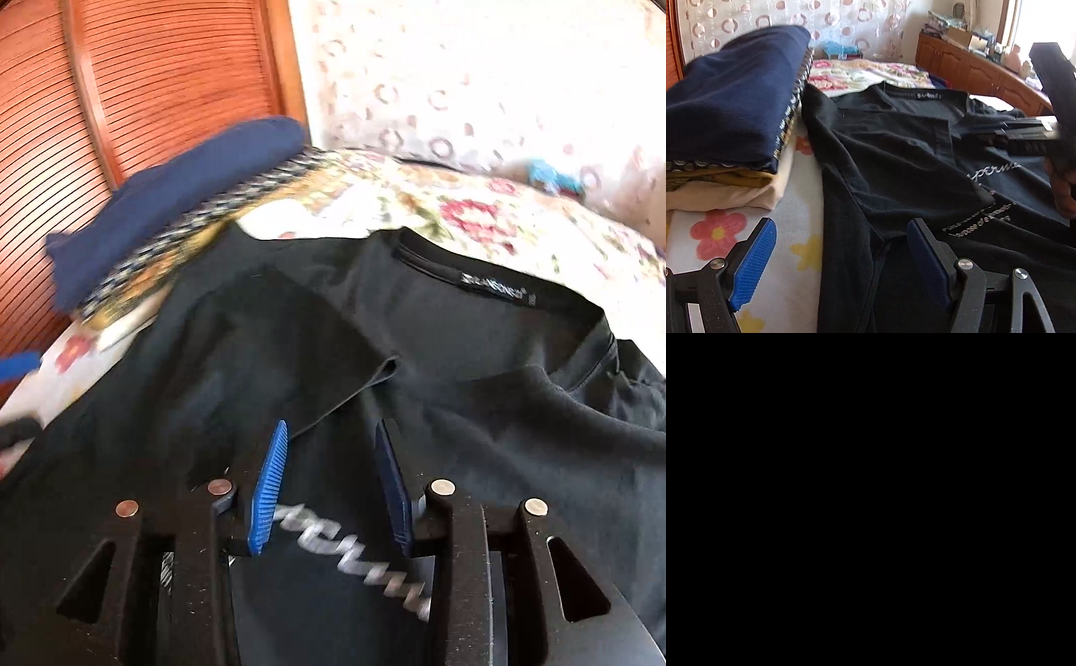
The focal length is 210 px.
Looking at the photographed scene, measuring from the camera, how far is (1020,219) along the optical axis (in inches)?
7.15

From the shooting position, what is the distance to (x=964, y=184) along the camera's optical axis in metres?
0.18

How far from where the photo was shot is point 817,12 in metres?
1.48

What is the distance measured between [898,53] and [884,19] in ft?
1.30

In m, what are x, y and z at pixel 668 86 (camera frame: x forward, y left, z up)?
(0.589, 0.917, 0.385)

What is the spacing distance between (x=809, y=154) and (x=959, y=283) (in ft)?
0.62

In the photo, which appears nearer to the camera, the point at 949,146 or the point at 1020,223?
the point at 1020,223

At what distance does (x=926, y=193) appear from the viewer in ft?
0.60

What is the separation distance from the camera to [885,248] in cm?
14.3

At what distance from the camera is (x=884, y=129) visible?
0.851ft

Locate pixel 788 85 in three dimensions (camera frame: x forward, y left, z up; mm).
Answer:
(159, 68, 69)

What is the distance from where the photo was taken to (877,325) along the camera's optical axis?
105mm

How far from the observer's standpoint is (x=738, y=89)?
0.12 meters

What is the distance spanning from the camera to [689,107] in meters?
0.10

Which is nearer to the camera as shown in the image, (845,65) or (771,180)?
(771,180)

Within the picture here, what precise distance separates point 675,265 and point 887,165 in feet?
0.70

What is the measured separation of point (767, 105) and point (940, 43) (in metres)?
2.05

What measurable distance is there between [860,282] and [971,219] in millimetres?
112

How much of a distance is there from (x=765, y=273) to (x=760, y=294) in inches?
0.66

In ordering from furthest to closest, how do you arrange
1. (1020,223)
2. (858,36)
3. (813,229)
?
(858,36) → (1020,223) → (813,229)

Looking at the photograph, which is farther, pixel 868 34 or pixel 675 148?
pixel 868 34

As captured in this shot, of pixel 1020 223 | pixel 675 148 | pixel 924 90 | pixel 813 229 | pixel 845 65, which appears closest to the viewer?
pixel 675 148

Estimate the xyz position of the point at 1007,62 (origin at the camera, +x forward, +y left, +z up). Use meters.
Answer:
(1.335, -1.168, 0.844)
